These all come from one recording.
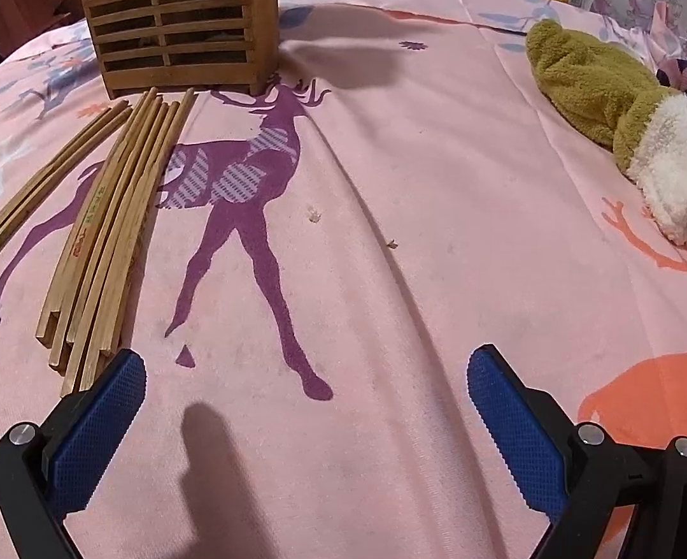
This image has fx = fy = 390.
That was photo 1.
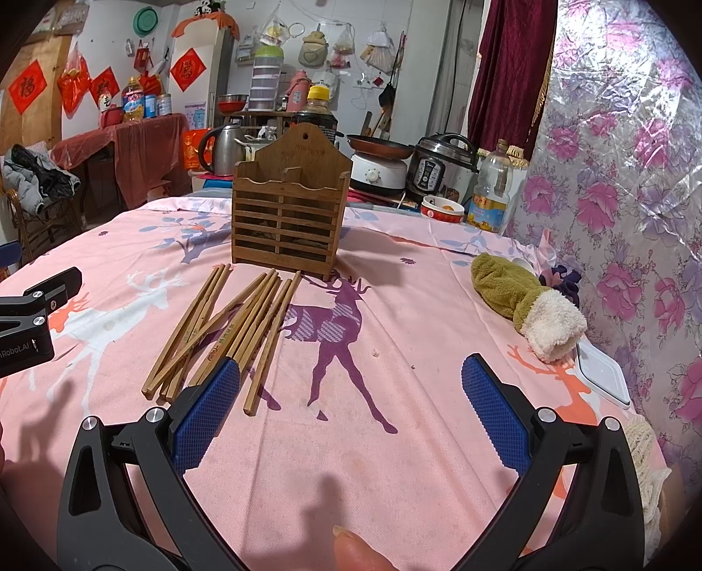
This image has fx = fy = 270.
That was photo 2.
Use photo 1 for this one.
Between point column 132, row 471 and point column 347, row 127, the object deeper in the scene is point column 347, row 127.
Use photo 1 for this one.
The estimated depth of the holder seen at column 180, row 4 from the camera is 8.0 inches.
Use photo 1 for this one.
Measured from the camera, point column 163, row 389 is 5.0 inches away.
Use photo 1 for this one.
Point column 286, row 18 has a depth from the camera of 13.5 inches.
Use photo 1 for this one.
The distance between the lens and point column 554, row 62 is 8.4 inches.
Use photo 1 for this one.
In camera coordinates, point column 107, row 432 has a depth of 3.2 inches.
